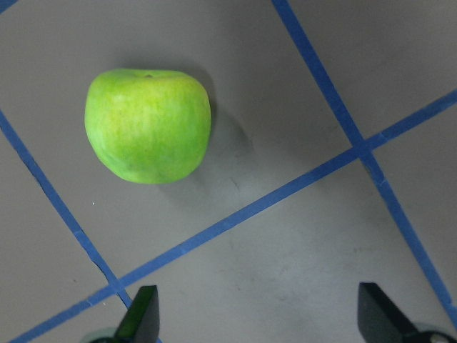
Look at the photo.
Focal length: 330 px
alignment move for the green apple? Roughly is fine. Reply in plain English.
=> The gripper is lined up with the green apple once it moves 0.06 m to the left and 0.09 m up.
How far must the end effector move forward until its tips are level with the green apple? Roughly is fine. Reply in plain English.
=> The along-axis distance from the fingertips to the green apple works out to 0.04 m.
